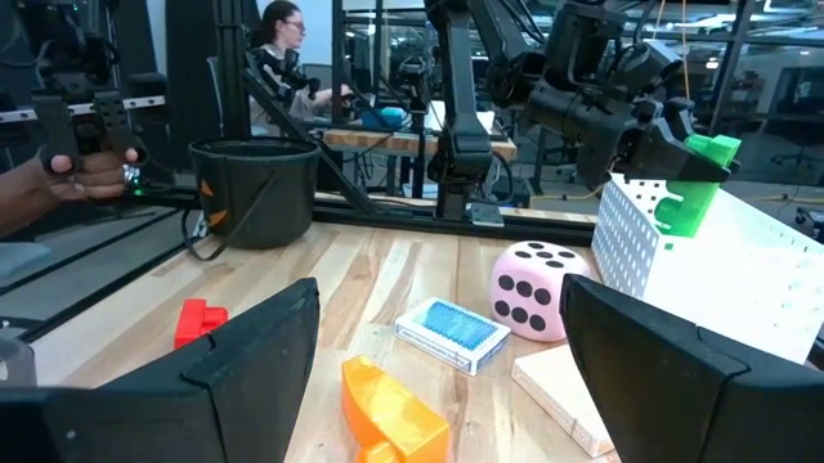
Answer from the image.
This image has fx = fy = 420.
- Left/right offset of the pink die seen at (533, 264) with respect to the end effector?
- Estimate: 4.2 in right.
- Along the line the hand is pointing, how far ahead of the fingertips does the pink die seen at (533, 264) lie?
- Something like 10.6 in.
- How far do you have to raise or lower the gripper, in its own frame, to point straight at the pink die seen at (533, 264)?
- Shift 4.6 in down.
